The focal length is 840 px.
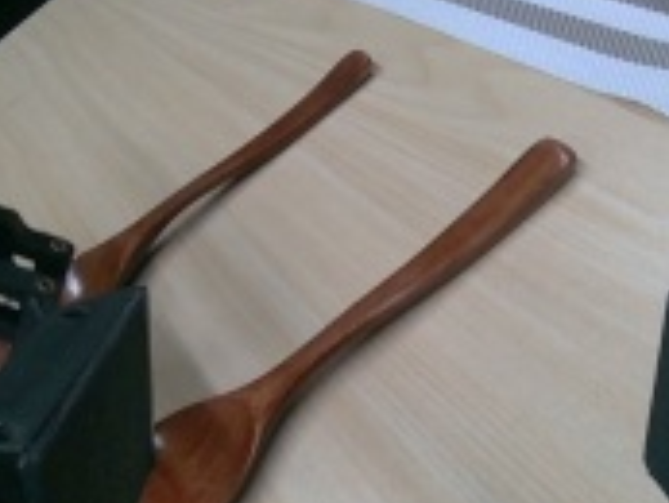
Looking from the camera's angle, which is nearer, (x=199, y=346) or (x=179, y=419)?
(x=179, y=419)

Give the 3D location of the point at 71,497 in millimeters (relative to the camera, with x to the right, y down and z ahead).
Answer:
(-24, 22, 74)

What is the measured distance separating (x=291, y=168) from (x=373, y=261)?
0.067 metres

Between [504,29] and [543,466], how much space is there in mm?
174

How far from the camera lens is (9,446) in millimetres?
67

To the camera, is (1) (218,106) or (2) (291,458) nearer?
(2) (291,458)

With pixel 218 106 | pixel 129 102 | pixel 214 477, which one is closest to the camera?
pixel 214 477

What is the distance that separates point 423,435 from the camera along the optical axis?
21.2 centimetres

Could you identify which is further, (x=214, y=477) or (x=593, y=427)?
(x=214, y=477)

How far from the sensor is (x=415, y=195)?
272 millimetres

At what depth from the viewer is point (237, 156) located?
320 mm

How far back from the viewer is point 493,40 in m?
0.306

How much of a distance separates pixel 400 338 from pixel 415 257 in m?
0.025

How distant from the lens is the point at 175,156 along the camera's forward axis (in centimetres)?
35.5

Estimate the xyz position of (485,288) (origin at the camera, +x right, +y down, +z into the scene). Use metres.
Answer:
(0.042, 0.010, 0.234)

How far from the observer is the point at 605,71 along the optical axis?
26.8cm

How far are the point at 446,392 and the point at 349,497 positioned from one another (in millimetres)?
36

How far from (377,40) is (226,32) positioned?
0.098m

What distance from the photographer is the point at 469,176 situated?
266 millimetres

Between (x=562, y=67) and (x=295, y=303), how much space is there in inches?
4.59

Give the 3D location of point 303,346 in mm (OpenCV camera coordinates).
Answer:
(-9, 27, 238)

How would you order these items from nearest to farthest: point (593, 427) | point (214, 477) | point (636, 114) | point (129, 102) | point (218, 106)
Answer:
point (593, 427) < point (214, 477) < point (636, 114) < point (218, 106) < point (129, 102)

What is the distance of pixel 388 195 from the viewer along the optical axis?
0.277 meters
